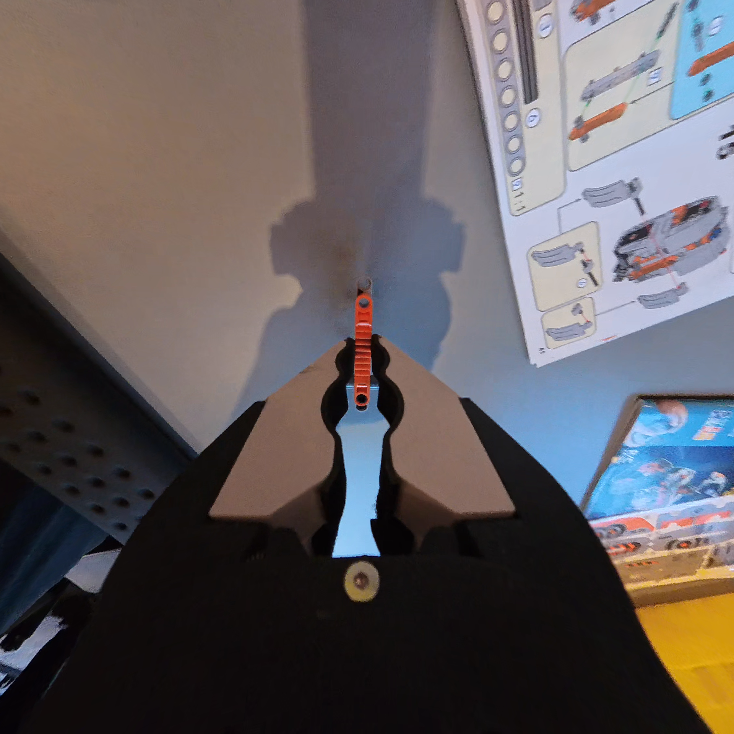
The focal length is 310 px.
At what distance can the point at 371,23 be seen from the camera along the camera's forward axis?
115mm

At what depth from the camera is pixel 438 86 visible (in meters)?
0.124

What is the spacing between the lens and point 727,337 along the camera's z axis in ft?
0.582

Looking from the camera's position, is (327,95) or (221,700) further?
(327,95)

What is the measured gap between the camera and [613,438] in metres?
0.214

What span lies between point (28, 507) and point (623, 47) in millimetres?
420

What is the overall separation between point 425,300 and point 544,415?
0.116m

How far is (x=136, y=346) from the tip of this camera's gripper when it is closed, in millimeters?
134

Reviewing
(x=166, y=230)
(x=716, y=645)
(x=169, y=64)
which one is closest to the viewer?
(x=169, y=64)

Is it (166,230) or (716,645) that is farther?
(716,645)

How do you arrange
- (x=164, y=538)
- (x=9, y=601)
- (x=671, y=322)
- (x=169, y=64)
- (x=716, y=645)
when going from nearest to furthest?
1. (x=164, y=538)
2. (x=169, y=64)
3. (x=671, y=322)
4. (x=9, y=601)
5. (x=716, y=645)

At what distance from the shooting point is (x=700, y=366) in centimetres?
18.7

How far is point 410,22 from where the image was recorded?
0.115 meters

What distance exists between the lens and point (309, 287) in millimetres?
163

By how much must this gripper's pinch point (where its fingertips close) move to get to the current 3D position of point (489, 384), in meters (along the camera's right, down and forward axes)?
(0.078, 0.024, 0.040)

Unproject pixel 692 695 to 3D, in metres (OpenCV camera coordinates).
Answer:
(0.279, 0.282, 0.264)

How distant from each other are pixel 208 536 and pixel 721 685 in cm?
45.8

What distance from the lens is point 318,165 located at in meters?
0.136

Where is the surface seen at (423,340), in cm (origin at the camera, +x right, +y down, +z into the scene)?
(3.2, -1.6, 17.8)

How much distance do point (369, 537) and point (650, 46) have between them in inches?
12.79

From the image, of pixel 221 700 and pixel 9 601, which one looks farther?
pixel 9 601

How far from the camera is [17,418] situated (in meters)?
0.176

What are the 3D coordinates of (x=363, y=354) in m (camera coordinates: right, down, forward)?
(-0.001, -0.005, 0.138)

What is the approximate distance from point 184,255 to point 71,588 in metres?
1.776

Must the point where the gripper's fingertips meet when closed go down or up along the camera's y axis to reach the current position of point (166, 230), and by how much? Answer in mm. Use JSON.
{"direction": "up", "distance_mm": 53}

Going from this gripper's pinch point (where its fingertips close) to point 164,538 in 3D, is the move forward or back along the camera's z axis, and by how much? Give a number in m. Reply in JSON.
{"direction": "back", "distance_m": 0.093}

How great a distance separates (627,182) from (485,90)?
0.256 feet
